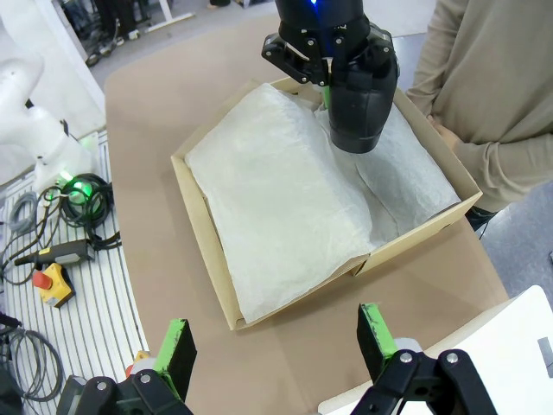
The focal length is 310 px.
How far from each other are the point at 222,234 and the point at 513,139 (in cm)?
56.0

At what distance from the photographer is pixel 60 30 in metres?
1.250

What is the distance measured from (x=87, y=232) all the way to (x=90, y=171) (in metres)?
0.177

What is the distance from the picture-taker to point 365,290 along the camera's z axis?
1.523 ft

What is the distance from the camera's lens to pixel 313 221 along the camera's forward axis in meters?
0.412

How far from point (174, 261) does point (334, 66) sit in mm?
396

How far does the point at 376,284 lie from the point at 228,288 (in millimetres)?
232

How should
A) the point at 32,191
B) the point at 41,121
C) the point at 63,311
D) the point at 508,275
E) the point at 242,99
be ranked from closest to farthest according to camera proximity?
the point at 242,99
the point at 41,121
the point at 63,311
the point at 32,191
the point at 508,275

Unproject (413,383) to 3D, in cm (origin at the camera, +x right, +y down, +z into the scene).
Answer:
(4.5, 5.6, 8.6)

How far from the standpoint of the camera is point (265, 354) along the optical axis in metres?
0.435

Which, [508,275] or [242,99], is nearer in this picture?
[242,99]

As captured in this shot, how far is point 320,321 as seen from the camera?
0.450 meters

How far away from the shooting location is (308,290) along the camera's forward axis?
0.392 metres

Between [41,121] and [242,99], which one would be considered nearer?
[242,99]

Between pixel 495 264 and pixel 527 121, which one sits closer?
pixel 527 121

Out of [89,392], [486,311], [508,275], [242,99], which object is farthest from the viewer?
[508,275]

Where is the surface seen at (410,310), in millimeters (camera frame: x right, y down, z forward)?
(210, 152, 443)

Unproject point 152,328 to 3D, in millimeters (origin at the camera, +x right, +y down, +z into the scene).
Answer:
(-203, 189, 460)

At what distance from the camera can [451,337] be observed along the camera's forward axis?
37.5cm

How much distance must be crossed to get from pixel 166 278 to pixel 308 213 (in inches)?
10.48

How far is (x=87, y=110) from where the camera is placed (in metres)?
1.706

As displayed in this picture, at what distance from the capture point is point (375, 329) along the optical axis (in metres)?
0.110

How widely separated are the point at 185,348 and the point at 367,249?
11.38 inches
